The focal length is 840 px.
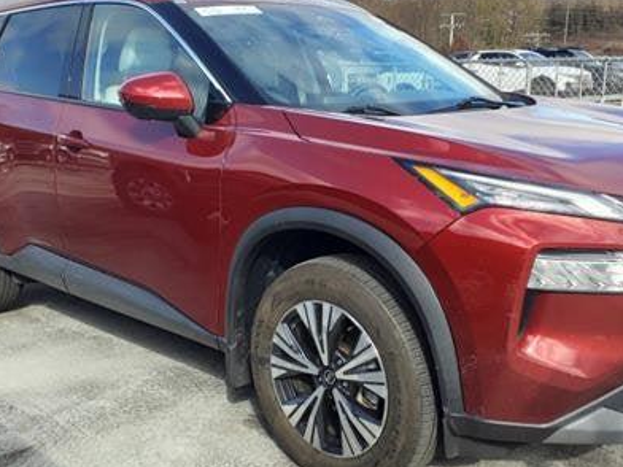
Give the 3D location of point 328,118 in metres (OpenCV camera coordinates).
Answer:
(0.06, -0.40, 2.94)

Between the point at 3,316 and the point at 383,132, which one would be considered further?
the point at 3,316

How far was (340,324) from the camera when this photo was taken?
2821 millimetres

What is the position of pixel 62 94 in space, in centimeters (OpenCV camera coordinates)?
(-117, -66, 398)

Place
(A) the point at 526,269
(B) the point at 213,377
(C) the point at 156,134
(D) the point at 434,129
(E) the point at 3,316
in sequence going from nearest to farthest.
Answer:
(A) the point at 526,269 < (D) the point at 434,129 < (C) the point at 156,134 < (B) the point at 213,377 < (E) the point at 3,316

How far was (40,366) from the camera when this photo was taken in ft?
13.9

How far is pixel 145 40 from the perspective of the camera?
3.62 metres

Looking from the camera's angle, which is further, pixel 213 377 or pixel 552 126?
pixel 213 377

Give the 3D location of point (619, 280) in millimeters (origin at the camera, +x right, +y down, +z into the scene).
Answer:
(879, 134, 2378)

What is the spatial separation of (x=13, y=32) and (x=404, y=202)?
288 cm

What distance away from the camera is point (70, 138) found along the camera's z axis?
12.5 feet

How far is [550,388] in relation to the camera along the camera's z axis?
2.42m

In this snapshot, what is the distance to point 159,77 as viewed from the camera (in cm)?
312

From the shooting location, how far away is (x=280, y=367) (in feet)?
10.0

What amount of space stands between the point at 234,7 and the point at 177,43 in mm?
391

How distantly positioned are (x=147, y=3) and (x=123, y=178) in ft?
2.53

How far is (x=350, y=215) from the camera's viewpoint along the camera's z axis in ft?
8.91

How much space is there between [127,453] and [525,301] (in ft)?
5.72

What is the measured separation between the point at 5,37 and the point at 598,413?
365cm

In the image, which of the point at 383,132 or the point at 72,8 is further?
the point at 72,8

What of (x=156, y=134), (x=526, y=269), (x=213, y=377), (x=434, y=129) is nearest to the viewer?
(x=526, y=269)

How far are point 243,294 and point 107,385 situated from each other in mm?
1169

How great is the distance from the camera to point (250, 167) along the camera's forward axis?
9.94 feet
